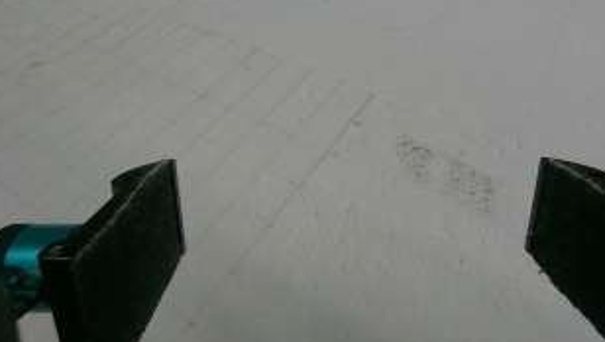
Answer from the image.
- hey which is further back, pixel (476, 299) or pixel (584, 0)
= pixel (584, 0)
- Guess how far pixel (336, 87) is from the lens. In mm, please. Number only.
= 232
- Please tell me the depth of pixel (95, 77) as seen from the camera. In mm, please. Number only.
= 244
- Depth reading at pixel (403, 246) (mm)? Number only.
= 169
